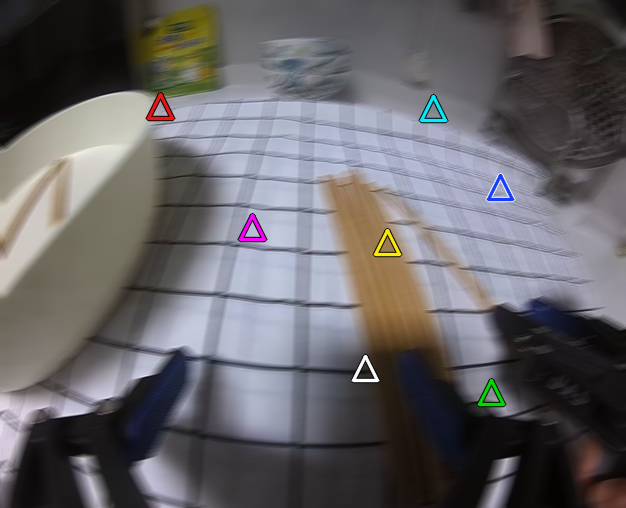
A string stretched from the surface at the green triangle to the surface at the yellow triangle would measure 12.6 cm.
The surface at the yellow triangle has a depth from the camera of 19.0 cm.
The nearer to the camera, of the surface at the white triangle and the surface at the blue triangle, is the surface at the white triangle.
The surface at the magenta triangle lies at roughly 18.7 cm from the camera.
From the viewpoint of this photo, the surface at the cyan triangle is 44.6 cm away.
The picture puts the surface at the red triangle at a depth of 35.6 cm.
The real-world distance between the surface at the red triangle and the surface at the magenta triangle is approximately 35.8 cm.
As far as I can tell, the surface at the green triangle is 12.8 cm from the camera.
